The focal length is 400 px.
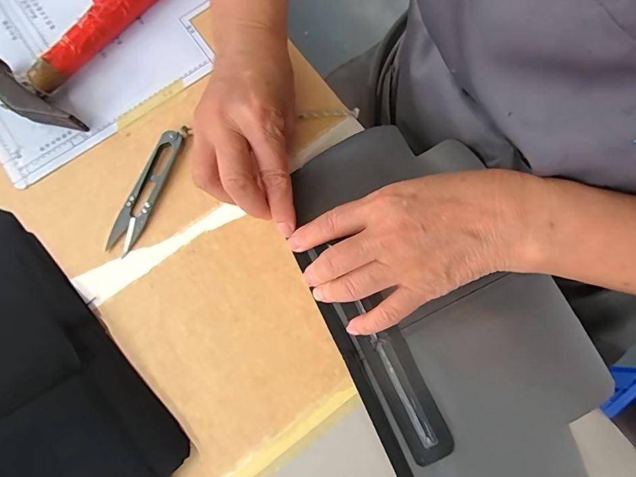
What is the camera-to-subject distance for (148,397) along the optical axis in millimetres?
289

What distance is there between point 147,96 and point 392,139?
21.0cm

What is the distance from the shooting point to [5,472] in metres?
0.250

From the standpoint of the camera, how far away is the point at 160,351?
0.298 m

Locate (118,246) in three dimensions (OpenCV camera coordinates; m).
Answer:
(-0.152, 0.006, 0.317)

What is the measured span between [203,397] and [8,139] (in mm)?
265

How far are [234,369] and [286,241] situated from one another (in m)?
0.100

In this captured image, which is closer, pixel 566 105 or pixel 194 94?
pixel 566 105

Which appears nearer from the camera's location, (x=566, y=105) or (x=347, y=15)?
(x=566, y=105)

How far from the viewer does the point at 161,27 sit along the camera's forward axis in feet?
1.174

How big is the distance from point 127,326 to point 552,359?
12.23 inches

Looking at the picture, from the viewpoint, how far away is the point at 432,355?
27.9 cm

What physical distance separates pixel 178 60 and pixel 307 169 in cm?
15.3

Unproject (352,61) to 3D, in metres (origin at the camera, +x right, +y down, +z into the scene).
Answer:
(0.043, -0.214, 0.476)

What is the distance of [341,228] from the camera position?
0.264 meters

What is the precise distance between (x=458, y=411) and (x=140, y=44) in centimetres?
39.4

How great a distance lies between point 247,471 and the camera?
0.274 metres

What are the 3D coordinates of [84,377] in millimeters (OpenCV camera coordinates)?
(-155, 93, 279)

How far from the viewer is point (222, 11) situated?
0.955 ft

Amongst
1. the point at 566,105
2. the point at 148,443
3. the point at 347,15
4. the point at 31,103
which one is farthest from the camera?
the point at 347,15

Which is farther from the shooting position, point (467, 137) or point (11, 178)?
point (11, 178)

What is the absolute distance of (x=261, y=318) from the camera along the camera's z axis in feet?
0.974

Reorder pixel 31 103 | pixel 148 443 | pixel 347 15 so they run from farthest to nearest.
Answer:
pixel 347 15 → pixel 31 103 → pixel 148 443
